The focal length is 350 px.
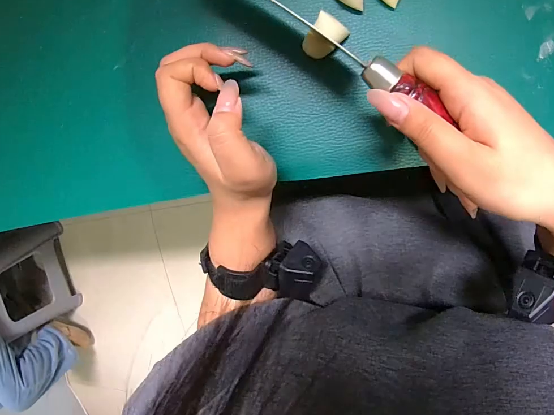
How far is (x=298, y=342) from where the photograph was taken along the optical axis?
21.8cm

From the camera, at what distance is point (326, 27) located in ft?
0.777

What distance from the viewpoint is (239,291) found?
11.90 inches

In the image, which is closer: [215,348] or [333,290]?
[215,348]

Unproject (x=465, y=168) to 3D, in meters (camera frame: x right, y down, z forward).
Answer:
(0.091, -0.019, 0.151)

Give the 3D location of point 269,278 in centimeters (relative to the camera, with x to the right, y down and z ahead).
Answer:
(-0.7, 6.3, 30.8)

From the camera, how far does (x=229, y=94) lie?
19.7 centimetres

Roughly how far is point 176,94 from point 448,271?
0.897 ft

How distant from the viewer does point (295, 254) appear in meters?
0.289

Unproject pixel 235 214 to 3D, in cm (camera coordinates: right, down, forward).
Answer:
(-3.1, 0.5, 26.1)

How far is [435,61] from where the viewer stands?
0.525 feet

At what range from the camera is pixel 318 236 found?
367mm

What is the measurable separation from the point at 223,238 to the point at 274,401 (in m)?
0.140

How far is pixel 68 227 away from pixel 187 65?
148.7cm

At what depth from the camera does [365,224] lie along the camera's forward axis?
1.078 feet

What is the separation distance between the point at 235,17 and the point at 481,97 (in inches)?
8.32

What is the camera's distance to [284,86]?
27.1cm

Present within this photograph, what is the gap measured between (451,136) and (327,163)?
0.132 metres

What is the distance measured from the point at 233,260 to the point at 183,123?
124mm
